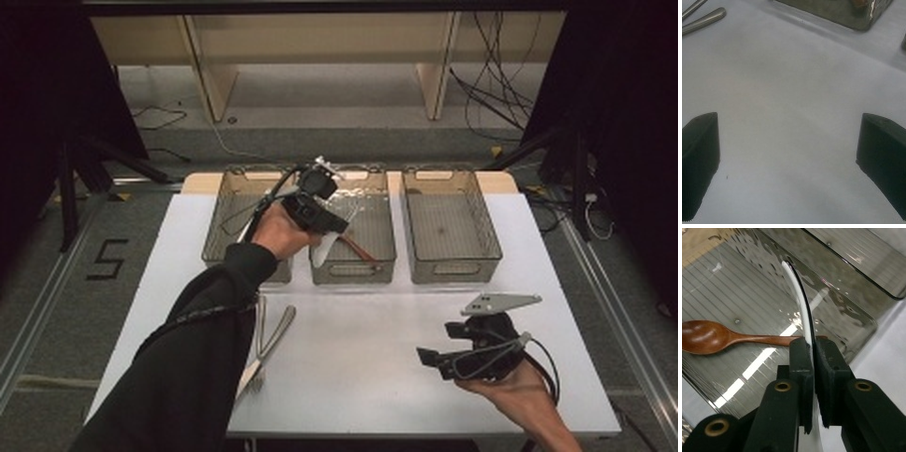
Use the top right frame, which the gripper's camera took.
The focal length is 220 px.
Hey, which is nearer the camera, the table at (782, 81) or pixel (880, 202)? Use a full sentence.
Comparing how far the table at (782, 81) and pixel (880, 202) are from the camera, the nearer is pixel (880, 202).
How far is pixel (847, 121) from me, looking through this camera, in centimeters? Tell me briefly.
Looking through the camera, pixel (847, 121) is about 20.2 centimeters away.
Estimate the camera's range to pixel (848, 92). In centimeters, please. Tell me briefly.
Measured from the camera, pixel (848, 92) is 21.6 centimeters away.
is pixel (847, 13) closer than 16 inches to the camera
yep
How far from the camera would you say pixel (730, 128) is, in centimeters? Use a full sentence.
The estimated depth of pixel (730, 128) from the camera is 21.1 centimeters.
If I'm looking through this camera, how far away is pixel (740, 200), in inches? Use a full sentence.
The estimated depth of pixel (740, 200) from the camera is 7.0 inches.
